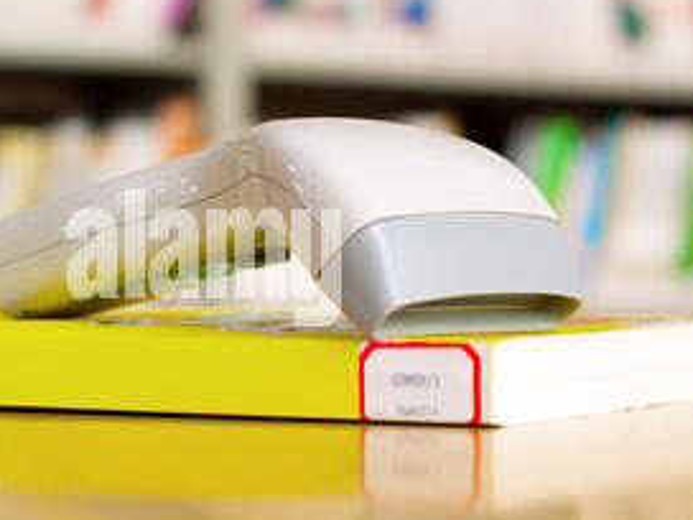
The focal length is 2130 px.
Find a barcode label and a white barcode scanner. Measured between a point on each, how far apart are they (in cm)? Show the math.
Barcode label: at (419, 383), depth ≈ 55.8 cm
White barcode scanner: at (314, 169), depth ≈ 58.7 cm
Gap across the image ≈ 6.3 cm
Depth gap = 58.7 − 55.8 = 2.9 cm
Distance = √(gap across the image² + depth gap²) = √(6.3² + 2.9²) = 6.9 cm
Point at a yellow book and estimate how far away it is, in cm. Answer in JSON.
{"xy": [222, 363], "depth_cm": 58.4}
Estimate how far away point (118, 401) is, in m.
0.60
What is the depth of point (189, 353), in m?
0.59
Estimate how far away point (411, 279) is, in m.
0.57
